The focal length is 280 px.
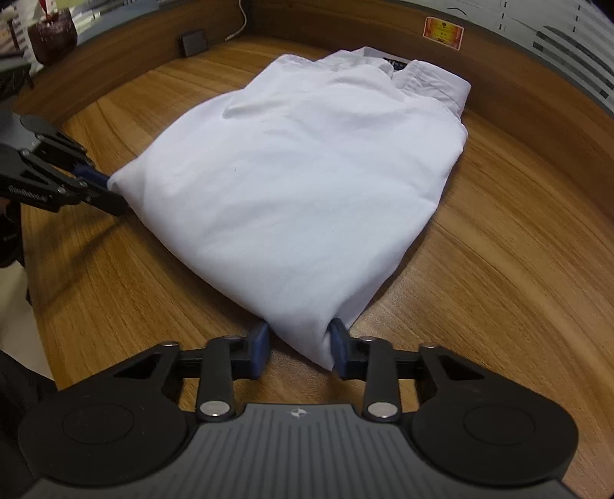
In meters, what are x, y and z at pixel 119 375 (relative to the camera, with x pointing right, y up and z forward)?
(-0.050, -0.034, 0.067)

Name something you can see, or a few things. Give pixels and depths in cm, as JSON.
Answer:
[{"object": "table", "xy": [499, 268], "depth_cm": 19.4}]

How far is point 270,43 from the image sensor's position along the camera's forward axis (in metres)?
0.484

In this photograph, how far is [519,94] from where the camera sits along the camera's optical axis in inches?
10.20

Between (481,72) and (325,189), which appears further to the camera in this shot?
(481,72)

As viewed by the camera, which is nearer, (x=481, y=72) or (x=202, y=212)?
(x=202, y=212)

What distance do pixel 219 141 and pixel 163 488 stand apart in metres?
0.215

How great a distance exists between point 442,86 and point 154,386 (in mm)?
398

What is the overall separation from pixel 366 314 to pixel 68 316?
23.3 cm

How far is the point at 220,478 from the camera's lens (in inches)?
1.49

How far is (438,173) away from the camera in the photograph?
18.7 cm

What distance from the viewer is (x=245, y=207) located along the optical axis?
168 mm

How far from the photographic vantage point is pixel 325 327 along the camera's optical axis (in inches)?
5.35

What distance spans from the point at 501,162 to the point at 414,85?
141 mm

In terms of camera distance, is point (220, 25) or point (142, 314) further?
point (220, 25)

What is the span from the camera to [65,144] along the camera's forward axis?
19.7 cm

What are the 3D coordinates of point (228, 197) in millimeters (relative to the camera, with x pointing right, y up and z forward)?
(-41, 37, 171)

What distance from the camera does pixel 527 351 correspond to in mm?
156
